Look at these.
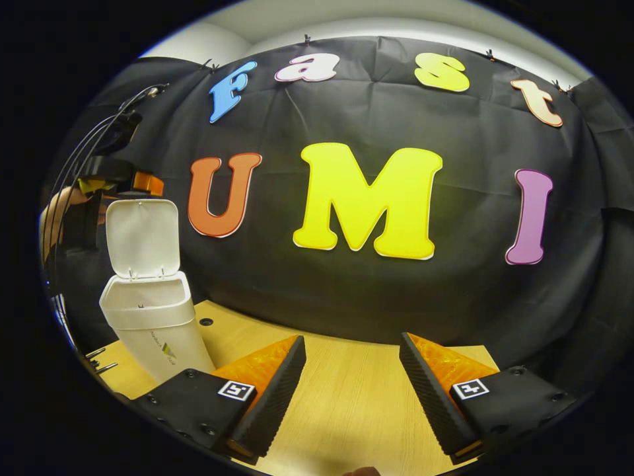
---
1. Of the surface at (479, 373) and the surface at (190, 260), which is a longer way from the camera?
surface at (190, 260)
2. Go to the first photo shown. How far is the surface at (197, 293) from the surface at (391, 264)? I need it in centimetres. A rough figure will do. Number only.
83
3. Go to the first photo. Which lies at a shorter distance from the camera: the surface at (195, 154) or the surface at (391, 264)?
surface at (391, 264)
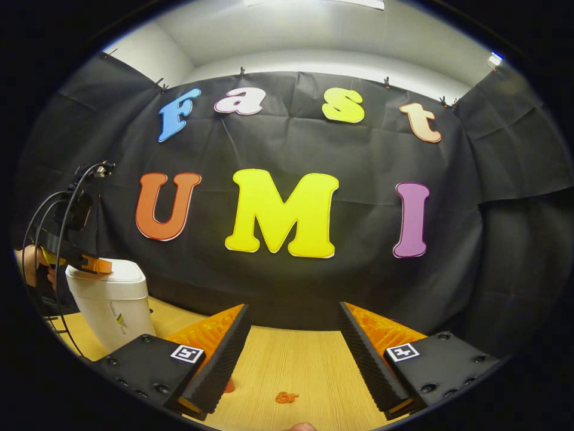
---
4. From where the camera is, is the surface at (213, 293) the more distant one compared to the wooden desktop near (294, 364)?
Yes.
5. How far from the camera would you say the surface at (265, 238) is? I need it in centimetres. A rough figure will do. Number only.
61
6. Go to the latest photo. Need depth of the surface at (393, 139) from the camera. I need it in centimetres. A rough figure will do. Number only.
64
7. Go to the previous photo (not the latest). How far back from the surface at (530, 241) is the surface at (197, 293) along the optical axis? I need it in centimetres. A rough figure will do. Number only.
45
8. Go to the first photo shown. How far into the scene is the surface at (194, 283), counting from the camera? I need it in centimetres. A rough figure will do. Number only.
82
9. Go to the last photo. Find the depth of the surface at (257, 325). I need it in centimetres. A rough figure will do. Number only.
60
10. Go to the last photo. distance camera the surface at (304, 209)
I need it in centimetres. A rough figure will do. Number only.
61
